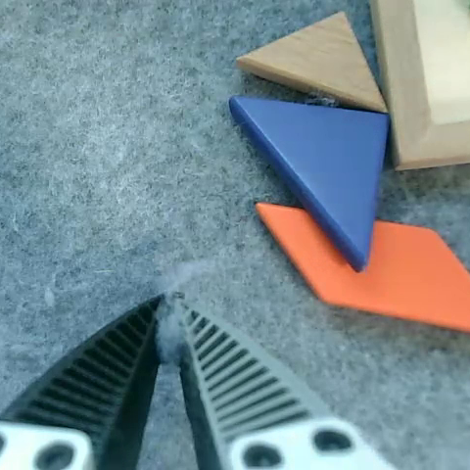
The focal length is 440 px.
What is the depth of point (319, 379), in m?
0.128
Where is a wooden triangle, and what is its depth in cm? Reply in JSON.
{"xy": [320, 58], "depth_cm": 13.1}
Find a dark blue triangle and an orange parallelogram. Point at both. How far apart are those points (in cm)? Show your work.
Dark blue triangle: at (325, 151), depth ≈ 12.4 cm
Orange parallelogram: at (414, 279), depth ≈ 11.7 cm
Difference across the image ≈ 4.1 cm
Depth difference = 12.4 - 11.7 = 0.7 cm
Distance = √(difference across the image² + depth difference²) = √(4.1² + 0.7²) = 4.2 cm
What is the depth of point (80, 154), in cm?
15.6
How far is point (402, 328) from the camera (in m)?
0.124
